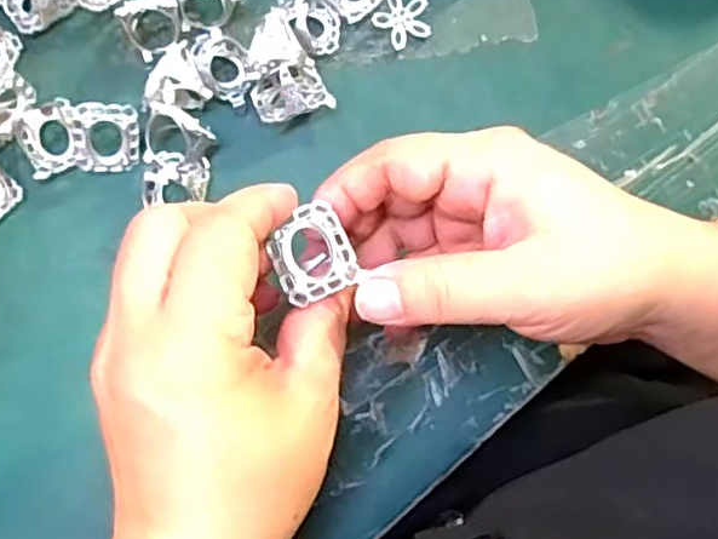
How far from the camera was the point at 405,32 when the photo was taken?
0.32 meters

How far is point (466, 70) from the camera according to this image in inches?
12.49

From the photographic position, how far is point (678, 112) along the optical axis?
12.32 inches

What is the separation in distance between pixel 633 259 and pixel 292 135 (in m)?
0.16

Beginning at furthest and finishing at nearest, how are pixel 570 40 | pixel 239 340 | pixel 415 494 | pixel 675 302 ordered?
pixel 570 40 → pixel 415 494 → pixel 675 302 → pixel 239 340

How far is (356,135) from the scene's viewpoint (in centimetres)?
31.4

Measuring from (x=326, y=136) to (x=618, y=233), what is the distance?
14.0 centimetres

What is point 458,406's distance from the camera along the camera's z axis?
29.4 cm

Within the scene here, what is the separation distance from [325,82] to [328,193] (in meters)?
0.09

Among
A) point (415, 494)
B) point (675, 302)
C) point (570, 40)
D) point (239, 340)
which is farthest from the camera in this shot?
point (570, 40)

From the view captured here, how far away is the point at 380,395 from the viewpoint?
294 millimetres

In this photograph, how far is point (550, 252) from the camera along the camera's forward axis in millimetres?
218

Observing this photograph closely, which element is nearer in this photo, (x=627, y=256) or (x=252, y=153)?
(x=627, y=256)

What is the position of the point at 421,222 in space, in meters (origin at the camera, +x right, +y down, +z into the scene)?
(0.024, -0.018, 0.269)

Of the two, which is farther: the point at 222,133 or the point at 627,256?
the point at 222,133

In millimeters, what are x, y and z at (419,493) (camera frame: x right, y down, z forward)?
(24, 87, 289)

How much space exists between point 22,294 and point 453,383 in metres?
0.18

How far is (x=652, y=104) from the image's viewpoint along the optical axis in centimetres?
31.4

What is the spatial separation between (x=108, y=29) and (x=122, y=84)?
28 millimetres

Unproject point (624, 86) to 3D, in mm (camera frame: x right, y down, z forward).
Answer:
(118, -81, 314)

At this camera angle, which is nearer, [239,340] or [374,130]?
[239,340]

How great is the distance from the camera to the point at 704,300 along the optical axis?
0.744 feet

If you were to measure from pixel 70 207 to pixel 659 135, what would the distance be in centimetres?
25.6
